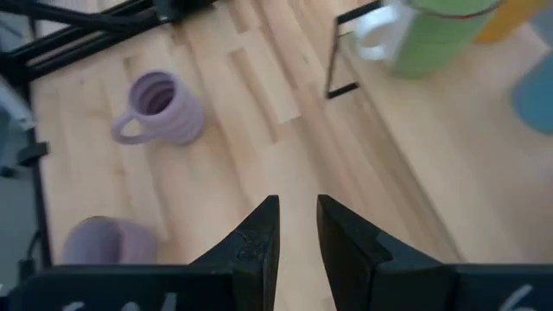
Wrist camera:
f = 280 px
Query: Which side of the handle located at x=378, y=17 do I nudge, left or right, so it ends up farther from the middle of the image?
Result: left
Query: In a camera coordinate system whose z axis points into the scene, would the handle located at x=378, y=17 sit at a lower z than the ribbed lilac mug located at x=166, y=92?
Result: yes
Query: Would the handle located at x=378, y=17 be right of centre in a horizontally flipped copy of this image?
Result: no
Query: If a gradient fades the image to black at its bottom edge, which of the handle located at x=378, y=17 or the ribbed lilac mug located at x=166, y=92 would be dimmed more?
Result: the ribbed lilac mug
